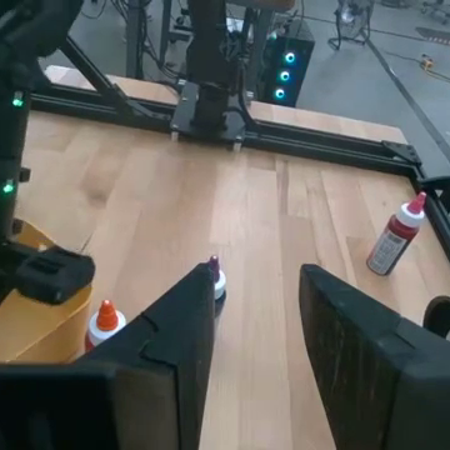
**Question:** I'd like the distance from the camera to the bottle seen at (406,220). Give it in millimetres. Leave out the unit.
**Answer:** 473

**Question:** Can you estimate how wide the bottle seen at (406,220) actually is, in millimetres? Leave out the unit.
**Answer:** 34

